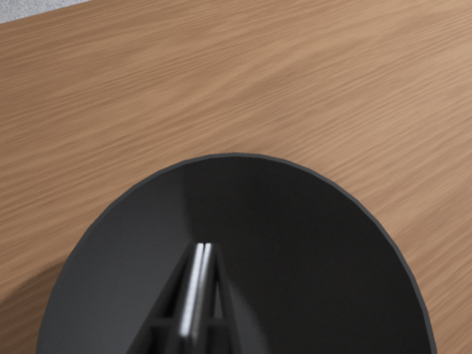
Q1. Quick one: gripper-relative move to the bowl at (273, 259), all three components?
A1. To get to the bowl: 0.038 meters right, 0.089 meters down and 0.095 meters forward.

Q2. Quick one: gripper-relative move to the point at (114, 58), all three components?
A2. To get to the point at (114, 58): 0.125 meters left, 0.044 meters up and 0.261 meters forward.

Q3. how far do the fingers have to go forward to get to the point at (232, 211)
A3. 0.111 meters forward.

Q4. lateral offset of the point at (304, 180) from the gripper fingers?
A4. 0.055 meters right or so.

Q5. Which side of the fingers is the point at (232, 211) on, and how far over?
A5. Maybe 0.006 meters right.

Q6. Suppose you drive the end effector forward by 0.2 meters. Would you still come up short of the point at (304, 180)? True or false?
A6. False.

